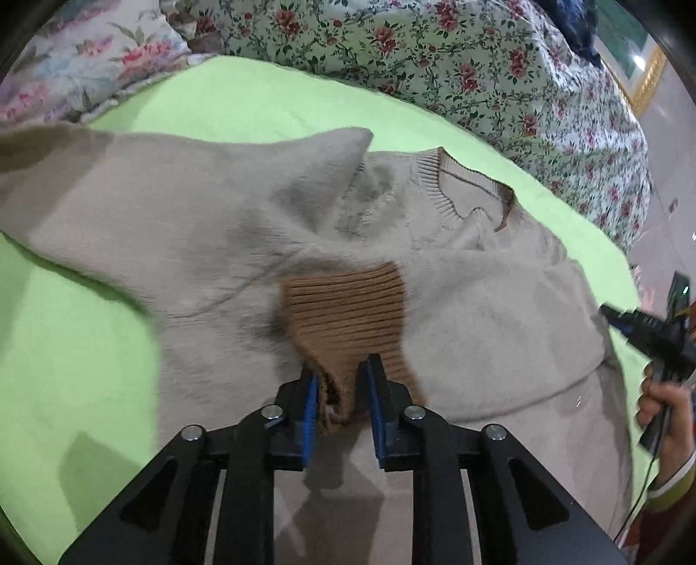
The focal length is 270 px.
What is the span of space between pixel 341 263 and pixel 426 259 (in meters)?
0.058

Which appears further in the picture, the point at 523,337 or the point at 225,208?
the point at 523,337

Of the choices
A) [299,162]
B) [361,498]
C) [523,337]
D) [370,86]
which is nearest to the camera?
[361,498]

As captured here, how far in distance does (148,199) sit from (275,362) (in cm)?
14.2

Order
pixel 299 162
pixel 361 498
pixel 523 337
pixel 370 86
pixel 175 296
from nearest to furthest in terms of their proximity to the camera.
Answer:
pixel 361 498, pixel 175 296, pixel 299 162, pixel 523 337, pixel 370 86

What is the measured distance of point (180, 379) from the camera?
102 millimetres

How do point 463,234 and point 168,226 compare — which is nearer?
point 168,226

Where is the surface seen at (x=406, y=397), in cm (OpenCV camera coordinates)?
(2.2, 3.7, 8.8)

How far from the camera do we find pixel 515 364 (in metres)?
0.168

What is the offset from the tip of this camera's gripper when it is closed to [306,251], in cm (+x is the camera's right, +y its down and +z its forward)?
(-1.9, -5.6, 1.0)

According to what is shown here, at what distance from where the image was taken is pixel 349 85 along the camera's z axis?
29.9 cm

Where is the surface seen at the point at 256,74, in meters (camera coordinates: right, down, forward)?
(-0.109, -0.274, 0.242)

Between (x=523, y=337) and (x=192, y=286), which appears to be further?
(x=523, y=337)

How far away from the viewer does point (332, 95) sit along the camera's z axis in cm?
26.7

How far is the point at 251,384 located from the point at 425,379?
9.3cm

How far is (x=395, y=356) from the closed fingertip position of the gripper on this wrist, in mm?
28

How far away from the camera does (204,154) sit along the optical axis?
6.83 inches

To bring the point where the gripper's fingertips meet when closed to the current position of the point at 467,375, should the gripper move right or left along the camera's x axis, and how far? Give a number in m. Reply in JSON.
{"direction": "right", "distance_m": 0.078}

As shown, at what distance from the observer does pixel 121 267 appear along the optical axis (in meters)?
0.115

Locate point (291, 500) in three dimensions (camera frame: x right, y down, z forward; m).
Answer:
(-0.023, 0.091, 0.090)

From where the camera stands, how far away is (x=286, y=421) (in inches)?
2.91

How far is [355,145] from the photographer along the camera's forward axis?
16.1 cm

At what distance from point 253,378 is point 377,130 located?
0.898ft

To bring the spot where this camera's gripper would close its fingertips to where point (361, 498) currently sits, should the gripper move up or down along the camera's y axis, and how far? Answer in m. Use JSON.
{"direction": "down", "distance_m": 0.061}

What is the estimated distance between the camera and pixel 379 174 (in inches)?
8.06

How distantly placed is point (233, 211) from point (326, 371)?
0.371 ft

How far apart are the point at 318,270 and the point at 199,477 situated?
11.4 centimetres
